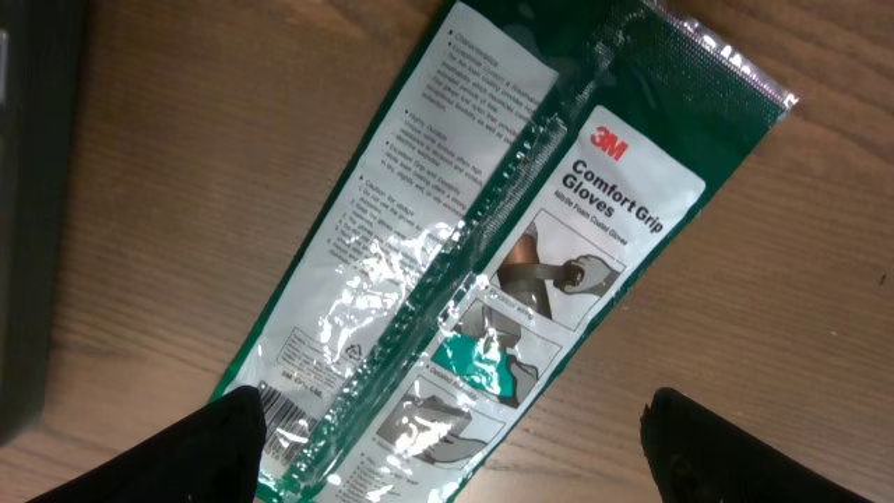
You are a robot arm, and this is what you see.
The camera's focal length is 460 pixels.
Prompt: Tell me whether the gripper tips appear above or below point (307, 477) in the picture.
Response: above

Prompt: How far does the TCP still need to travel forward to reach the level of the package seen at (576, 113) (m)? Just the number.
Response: 0.125

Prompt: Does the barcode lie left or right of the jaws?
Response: left

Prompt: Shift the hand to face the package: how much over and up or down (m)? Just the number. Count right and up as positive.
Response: [0.053, 0.041]

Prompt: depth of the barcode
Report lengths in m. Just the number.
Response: 0.241

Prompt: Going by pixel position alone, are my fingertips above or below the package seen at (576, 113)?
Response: below

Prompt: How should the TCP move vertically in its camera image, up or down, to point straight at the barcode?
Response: down

